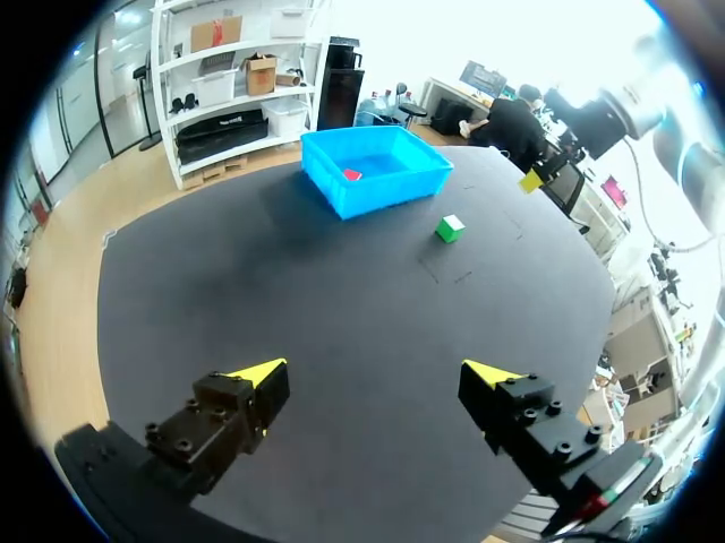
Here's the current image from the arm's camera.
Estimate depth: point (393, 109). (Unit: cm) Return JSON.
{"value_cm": 191.0}
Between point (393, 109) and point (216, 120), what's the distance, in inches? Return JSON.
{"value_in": 63.4}
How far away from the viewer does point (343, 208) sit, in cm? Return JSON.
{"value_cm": 32.3}
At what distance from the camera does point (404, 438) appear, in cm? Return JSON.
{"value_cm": 20.3}
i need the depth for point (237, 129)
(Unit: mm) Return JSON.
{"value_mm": 1244}
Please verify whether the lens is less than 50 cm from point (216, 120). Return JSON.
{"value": false}
